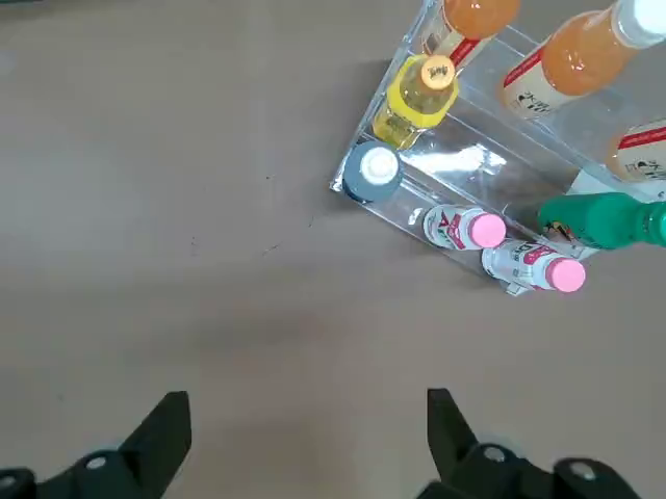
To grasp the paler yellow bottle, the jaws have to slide right.
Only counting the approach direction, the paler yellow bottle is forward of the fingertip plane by 22.2 centimeters.
